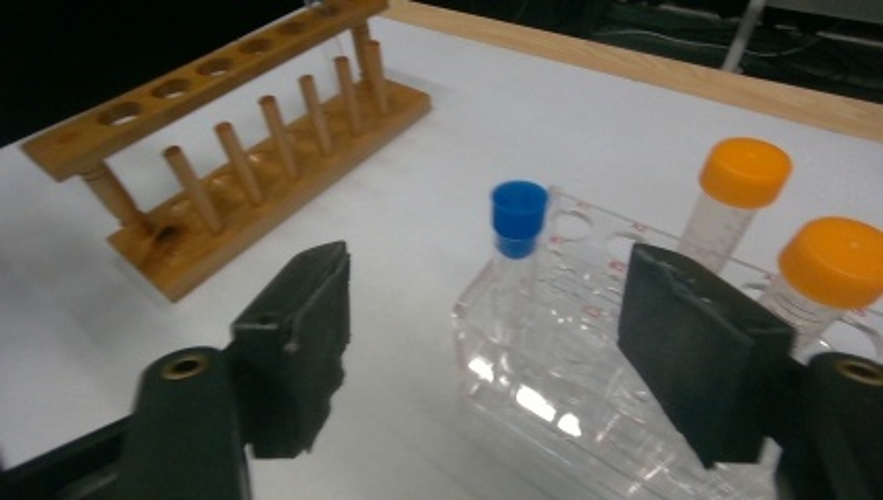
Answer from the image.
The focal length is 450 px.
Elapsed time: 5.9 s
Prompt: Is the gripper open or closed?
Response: Open

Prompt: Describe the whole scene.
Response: A robot gripper with two dark fingers reaches over a white tabletop. A clear plastic rack on the right holds capped tubes, and a wooden rack with upright pegs stands at the upper left. The table has a light wooden edge, with a dark area beyond it.

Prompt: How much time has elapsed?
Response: The elapsed time is 5.9 seconds.

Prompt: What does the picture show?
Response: It shows a gripper above a white table with a wooden peg rack and a clear rack of capped tubes.

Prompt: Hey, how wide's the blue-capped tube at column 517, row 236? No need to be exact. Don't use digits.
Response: Thirteen millimetres

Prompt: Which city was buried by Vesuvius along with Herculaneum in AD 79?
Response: Pompeii was buried along with Herculaneum in AD 79.

